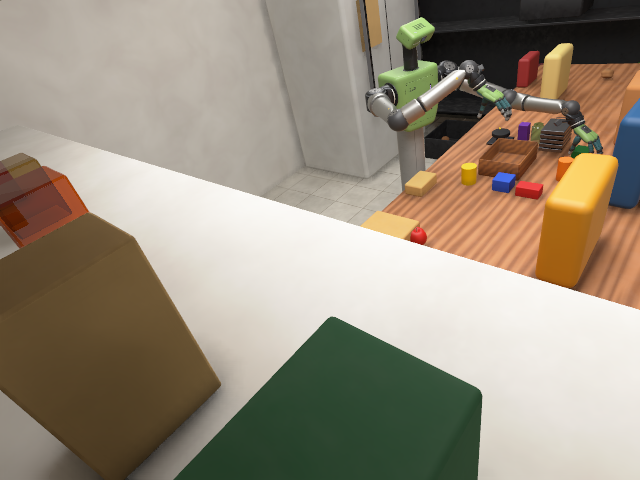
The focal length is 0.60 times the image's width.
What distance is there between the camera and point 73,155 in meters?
1.48

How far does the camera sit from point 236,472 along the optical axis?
22.1cm

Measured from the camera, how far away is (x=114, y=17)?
2732mm

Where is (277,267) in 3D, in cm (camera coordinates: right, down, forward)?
(-7.3, 4.7, 67.5)

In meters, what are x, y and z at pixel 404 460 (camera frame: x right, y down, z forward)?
(0.045, 0.116, 0.208)

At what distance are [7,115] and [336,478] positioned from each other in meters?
3.10

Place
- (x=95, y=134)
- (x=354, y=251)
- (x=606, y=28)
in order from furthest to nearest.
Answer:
1. (x=606, y=28)
2. (x=95, y=134)
3. (x=354, y=251)

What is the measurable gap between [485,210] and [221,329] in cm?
151.7

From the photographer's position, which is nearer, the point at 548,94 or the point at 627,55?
the point at 548,94

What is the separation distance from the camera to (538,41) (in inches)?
138.17

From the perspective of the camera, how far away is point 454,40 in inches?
156.28

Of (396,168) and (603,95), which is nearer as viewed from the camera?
(603,95)

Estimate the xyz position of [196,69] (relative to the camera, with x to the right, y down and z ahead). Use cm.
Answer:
(-102.2, -141.1, 326.5)

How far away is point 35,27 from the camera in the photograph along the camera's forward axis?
7.984ft

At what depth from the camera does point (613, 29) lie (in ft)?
10.29

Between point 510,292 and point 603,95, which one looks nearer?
point 510,292

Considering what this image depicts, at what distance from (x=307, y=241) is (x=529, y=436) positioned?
0.45 metres

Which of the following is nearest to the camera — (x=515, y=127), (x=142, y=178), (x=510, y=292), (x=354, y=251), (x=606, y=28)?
(x=510, y=292)

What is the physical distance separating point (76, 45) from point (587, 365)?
3.23 meters

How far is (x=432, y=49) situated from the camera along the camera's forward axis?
13.664 ft

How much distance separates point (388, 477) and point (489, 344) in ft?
1.04

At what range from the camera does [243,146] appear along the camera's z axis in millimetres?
3815

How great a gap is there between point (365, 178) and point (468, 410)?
12.458 ft
